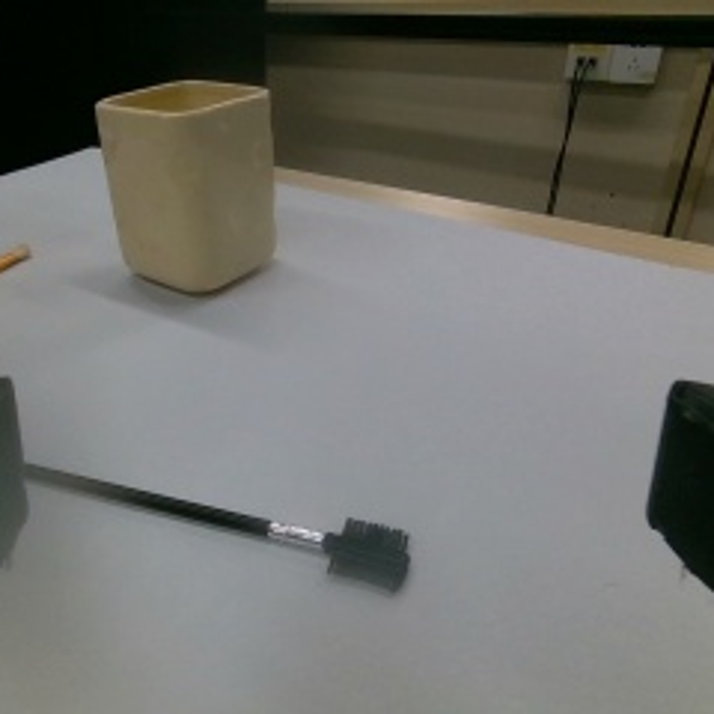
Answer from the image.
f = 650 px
Comparing the cream square cup at (182,129) and the black spoolie brush at (367,551), the smaller distance from the camera belongs to the black spoolie brush.
Side to side, the width of the cream square cup at (182,129) is about 9.6 cm.
